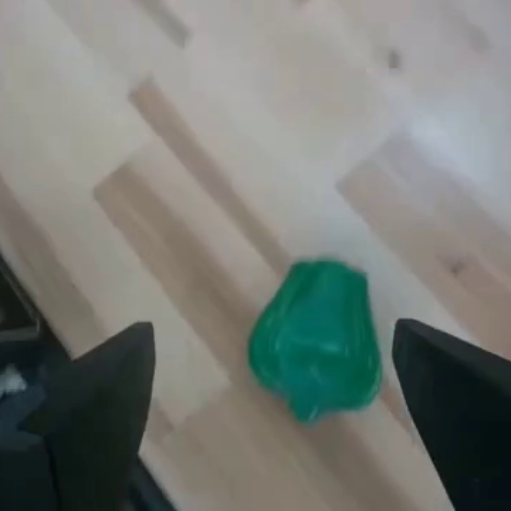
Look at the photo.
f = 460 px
Prompt: width of the green toy near (315, 341) (centimeters)? Just the number.
Response: 4.4

Prompt: distance from camera to the green toy near (315, 341) (centimeters)? Just the number.
Response: 14.8

